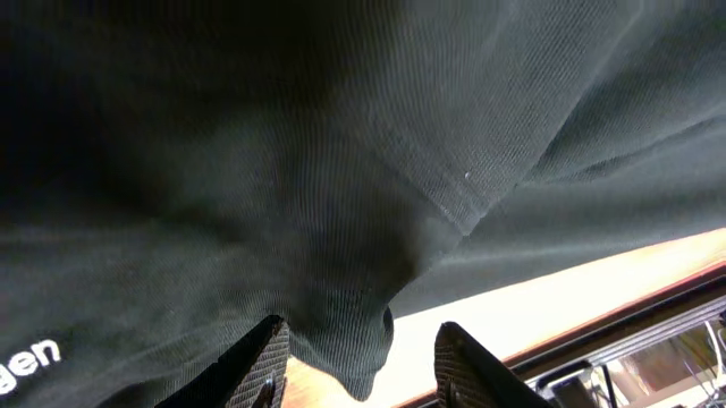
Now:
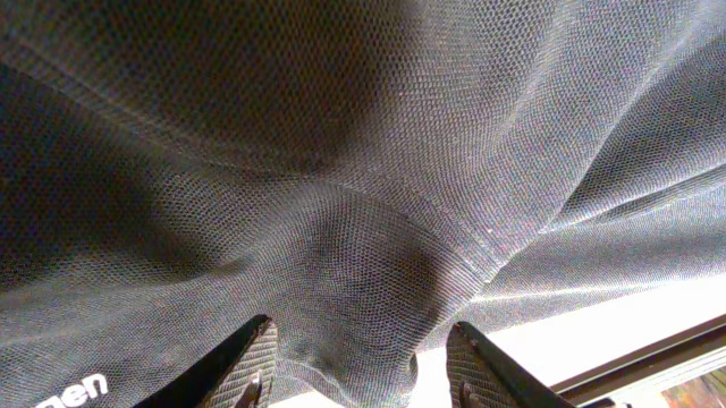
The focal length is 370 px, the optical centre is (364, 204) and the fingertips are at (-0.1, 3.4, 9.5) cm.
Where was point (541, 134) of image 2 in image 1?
[526, 65]
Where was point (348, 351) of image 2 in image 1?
[318, 308]
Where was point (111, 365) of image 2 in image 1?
[62, 330]
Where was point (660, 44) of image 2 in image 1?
out of view
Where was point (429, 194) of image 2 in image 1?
[399, 127]
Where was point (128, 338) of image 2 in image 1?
[79, 300]
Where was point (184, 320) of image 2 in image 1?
[141, 279]
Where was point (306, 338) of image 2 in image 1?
[276, 298]
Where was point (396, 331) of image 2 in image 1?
[367, 286]
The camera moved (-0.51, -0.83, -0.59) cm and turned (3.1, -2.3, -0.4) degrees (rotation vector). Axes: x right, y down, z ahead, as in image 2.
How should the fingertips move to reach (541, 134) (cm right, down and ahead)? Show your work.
In image 1: (526, 65)
Lens distortion: small
Without the rotation = (526, 65) rotated by (-3.1, 2.3, 0.4) degrees = (542, 86)
Parallax in y = 86 - 134 = -48 px
Pixels from centre = 86 - 204 = -118 px
Depth = (focal length * move down - pixels from centre * move ahead) / parallax = (370 * (-0.83) - (-118) * (-0.59)) / (-48) = (-307.1 - 69.62) / (-48) = -376.72 / (-48) = 7.8 cm
Right of the camera = (x - centre x) * depth / focal length = (541 - 364) * 7.8 / 370 = 3.7 cm
Down from the camera = (y - centre y) * depth / focal length = (134 - 204) * 7.8 / 370 = -1.5 cm
Offset = (right, down, depth) - fingertips = (3.7, -1.5, 7.8) - (-0.1, 3.4, 9.5) = (3.8, -4.9, -1.7) cm
Would closing now pinch that exact spot? no
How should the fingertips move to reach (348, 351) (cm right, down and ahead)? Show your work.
In image 1: (318, 308)
Lens distortion: small
Without the rotation = (318, 308) rotated by (-3.1, 2.3, 0.4) degrees = (332, 329)
Parallax in y = 329 - 351 = -22 px
Pixels from centre = 329 - 204 = 125 px
Depth = (focal length * move down - pixels from centre * move ahead) / parallax = (370 * (-0.83) - 125 * (-0.59)) / (-22) = (-307.1 - (-73.75)) / (-22) = -233.35 / (-22) = 10.6 cm
Right of the camera = (x - centre x) * depth / focal length = (348 - 364) * 10.6 / 370 = -0.5 cm
Down from the camera = (y - centre y) * depth / focal length = (351 - 204) * 10.6 / 370 = 4.2 cm
Offset = (right, down, depth) - fingertips = (-0.5, 4.2, 10.6) - (-0.1, 3.4, 9.5) = (-0.4, 0.8, 1.1) cm
Would closing now pinch that exact spot? maybe
